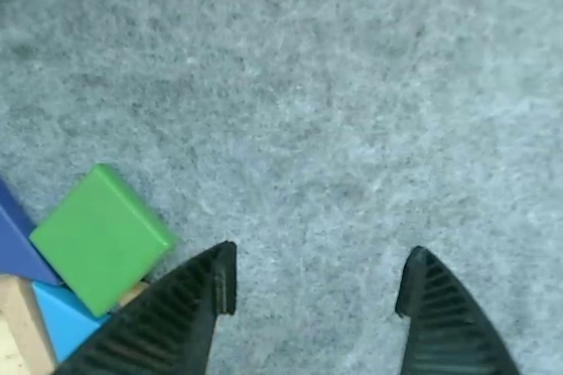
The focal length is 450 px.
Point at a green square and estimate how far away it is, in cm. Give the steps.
Location: (101, 239)
Endpoints: (63, 200), (139, 279)
Size in the image = sqrt((139 - 63)^2 + (279 - 200)^2) = 110 px
Physical size ≈ 3.5 cm
Depth = focal length * physical size / size in the image = 450 * 3.5 / 110 = 14.3 cm
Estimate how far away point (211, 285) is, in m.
0.107
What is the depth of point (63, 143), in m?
0.147
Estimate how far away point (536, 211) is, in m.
0.141
